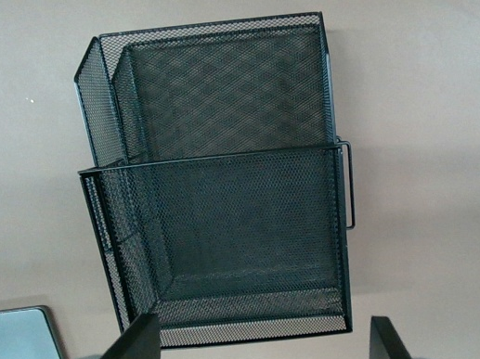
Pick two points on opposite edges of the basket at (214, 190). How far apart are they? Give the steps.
True size ~ 35.0 cm
Opposite edges: (201, 25), (234, 341)
Apparent size = sqrt((234 - 201)**2 + (341 - 25)**2) = 318 px
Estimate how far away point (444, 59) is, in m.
0.45
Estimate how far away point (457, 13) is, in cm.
44.0
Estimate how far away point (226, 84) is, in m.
0.46
